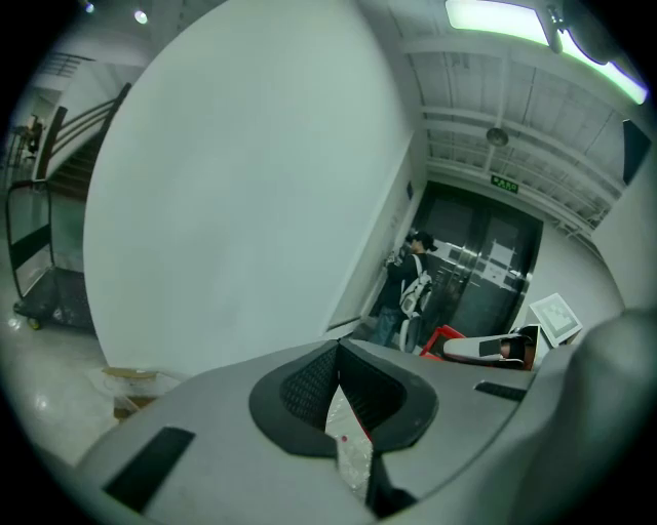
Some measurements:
> If I'm looking through this camera, how far away is the spot at column 232, row 304, in metres? Leave out the unit.
0.617
> If I'm looking through this camera, how far away is the spot at column 331, row 134, in metres? Leave out the unit.
0.626
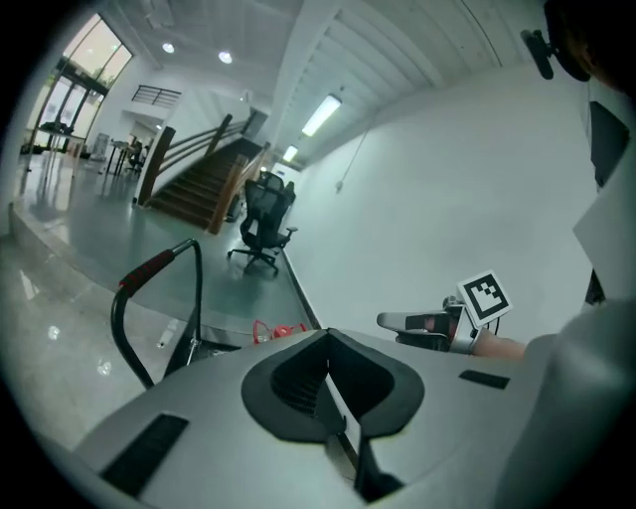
> If I'm looking through this camera, how far away is the spot at column 305, row 179, in metres? Leave out the unit.
3.530
> If I'm looking through this camera, how far away is the spot at column 289, row 178, in metres? Leave out the unit.
4.260
